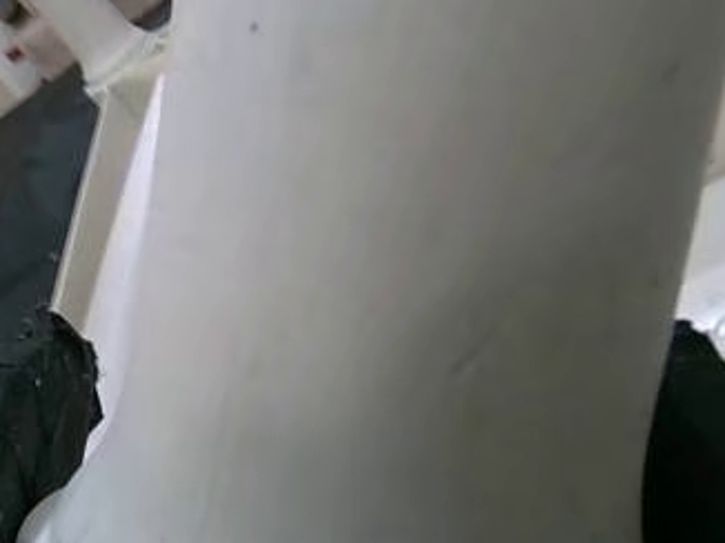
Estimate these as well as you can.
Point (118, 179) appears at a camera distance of 41.2 cm.
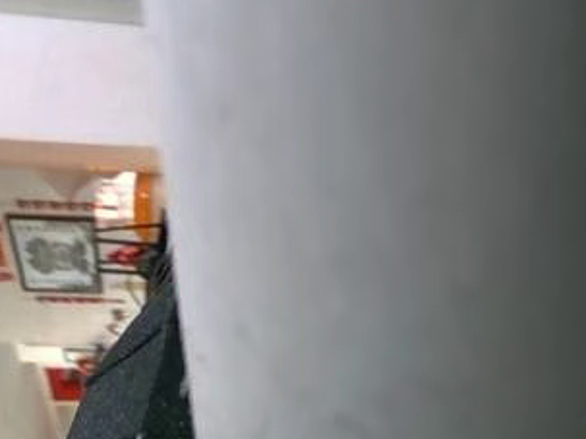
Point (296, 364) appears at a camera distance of 5.5 cm.
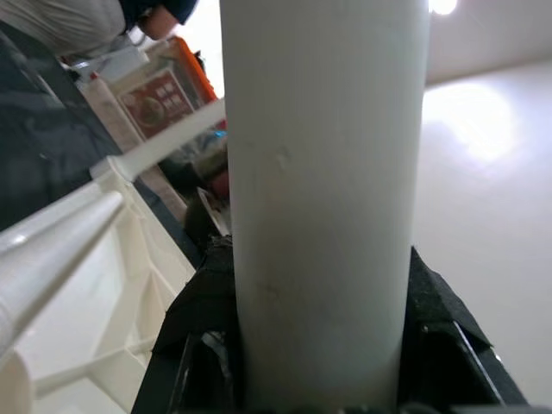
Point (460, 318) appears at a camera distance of 6.1 cm.
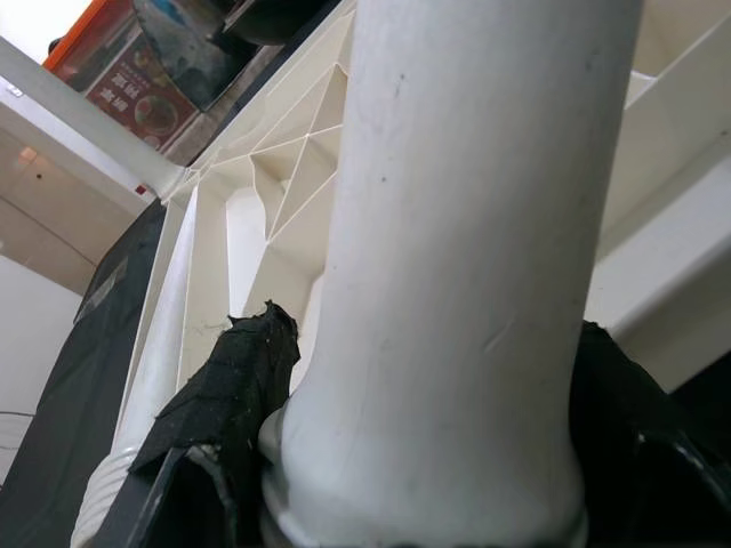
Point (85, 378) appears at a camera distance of 47.2 cm.
